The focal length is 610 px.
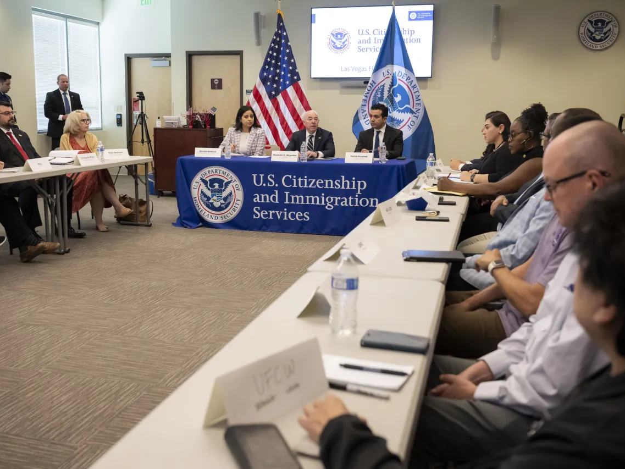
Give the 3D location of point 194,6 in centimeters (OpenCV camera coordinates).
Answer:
(-175, -338, 899)

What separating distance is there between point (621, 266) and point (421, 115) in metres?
6.65

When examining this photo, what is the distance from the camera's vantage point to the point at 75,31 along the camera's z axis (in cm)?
971

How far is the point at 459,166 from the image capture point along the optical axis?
5902 mm

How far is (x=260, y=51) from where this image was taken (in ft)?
29.0

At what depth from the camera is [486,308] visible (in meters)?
2.34

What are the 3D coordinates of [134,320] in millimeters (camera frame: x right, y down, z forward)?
(-1001, 484, 3407)

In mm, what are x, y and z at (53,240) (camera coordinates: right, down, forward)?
(-2179, 51, 5060)

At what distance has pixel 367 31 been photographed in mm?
8168

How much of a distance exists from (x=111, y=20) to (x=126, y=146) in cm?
213

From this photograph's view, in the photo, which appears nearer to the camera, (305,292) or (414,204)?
(305,292)

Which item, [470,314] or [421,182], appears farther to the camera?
[421,182]

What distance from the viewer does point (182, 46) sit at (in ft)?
30.2

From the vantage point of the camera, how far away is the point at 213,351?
2.99m

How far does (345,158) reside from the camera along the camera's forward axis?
592 cm

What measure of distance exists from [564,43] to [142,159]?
543 centimetres

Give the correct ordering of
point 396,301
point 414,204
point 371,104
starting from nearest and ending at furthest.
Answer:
point 396,301, point 414,204, point 371,104

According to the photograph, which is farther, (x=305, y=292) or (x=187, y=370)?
(x=187, y=370)

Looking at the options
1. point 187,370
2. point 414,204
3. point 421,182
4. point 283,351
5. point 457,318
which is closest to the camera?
point 283,351

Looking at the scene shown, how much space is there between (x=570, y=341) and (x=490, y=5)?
24.8 ft

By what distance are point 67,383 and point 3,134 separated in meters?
3.45

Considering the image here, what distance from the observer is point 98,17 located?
1015 cm

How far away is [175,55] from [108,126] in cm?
220
